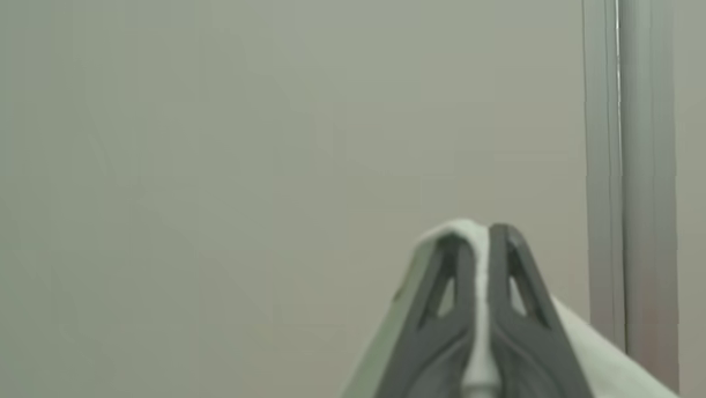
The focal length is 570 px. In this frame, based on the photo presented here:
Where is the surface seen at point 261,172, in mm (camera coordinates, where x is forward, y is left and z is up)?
(348, 50, 14)

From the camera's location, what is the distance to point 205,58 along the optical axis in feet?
1.145

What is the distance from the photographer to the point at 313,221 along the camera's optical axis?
13.69 inches

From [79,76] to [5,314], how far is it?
0.431 ft

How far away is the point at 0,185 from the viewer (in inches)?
13.55

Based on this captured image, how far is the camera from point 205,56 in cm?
34.9

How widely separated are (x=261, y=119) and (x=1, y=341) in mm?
178

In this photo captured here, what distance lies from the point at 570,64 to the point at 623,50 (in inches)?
1.70

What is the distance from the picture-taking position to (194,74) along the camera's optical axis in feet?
1.144

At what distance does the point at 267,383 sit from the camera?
1.128ft

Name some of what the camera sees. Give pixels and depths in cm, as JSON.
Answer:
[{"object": "vertical metal strip", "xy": [630, 95], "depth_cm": 35.7}]

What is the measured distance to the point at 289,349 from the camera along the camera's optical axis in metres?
0.345

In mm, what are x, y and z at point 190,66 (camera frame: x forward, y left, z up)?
(349, 88, 74)

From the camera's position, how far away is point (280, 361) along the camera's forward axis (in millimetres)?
345

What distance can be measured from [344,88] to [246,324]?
148mm
